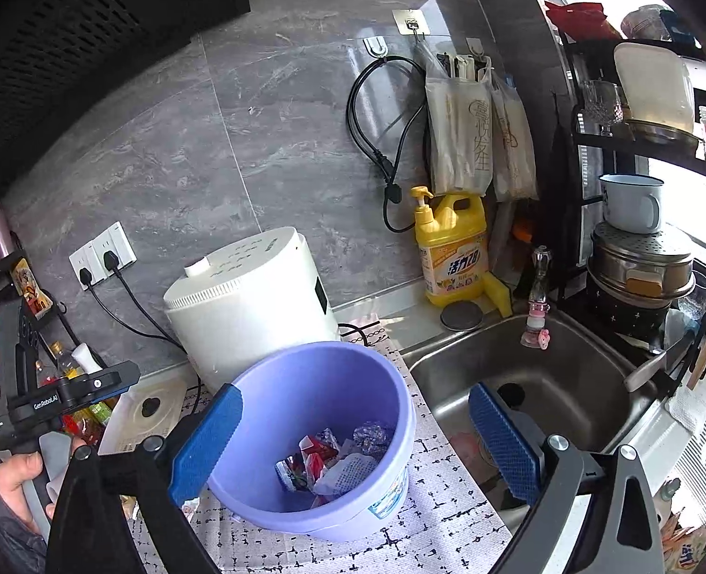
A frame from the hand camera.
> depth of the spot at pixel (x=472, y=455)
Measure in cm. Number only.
40.8
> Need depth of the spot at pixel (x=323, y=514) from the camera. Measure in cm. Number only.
13.9
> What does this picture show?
A gripper with blue pads reaches toward a purple bin holding crumpled wrappers on a kitchen counter, beside a white appliance, a yellow pump bottle and a metal sink.
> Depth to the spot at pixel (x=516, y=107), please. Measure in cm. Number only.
40.4
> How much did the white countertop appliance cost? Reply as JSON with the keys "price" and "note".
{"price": null, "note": "The photo doesn't show what it cost, so I can't tell."}
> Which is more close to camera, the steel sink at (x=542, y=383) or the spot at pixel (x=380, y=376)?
spot at pixel (x=380, y=376)
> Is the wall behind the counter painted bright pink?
No, it's grey.
